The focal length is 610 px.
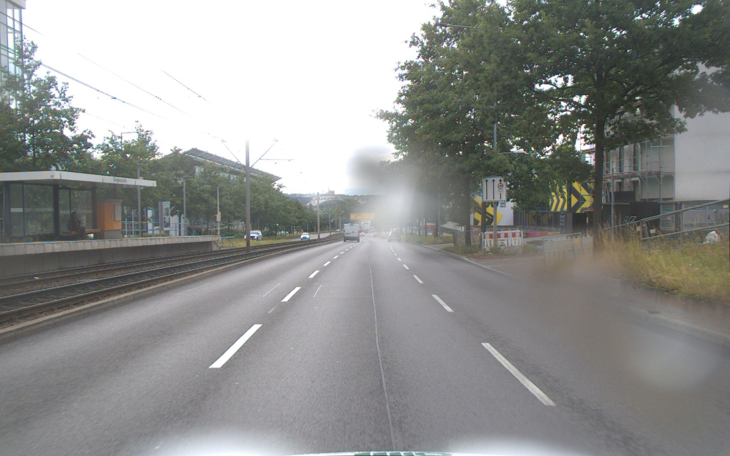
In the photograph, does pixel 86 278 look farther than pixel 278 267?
No

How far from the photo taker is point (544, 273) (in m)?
19.7

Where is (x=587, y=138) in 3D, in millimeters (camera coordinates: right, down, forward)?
(5950, -2256, 16856)

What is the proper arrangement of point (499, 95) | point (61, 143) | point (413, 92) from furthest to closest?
point (61, 143), point (413, 92), point (499, 95)

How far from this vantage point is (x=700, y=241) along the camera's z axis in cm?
1412

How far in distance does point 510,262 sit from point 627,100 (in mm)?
10085

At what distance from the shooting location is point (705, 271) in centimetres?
1124

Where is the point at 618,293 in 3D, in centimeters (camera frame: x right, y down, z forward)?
(529, 141, 1315)

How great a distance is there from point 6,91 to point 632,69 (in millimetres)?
46576

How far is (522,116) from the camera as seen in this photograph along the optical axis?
67.3ft

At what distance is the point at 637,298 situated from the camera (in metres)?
12.2

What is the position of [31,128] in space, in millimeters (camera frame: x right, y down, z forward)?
(-23995, -6482, 43438)

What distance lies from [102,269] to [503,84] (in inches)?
710

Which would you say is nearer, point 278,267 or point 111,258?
point 278,267

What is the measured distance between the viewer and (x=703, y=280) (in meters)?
10.1

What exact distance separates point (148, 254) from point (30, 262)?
1122 centimetres

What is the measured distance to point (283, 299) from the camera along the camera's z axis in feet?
42.0

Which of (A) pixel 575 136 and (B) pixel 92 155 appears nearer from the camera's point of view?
(A) pixel 575 136

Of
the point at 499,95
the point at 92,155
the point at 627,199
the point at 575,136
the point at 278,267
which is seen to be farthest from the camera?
the point at 92,155

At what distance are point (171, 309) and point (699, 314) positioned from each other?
9.00 meters

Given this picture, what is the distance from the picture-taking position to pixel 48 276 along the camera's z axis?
70.4ft

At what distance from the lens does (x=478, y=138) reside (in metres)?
39.5

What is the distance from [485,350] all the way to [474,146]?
29529 mm
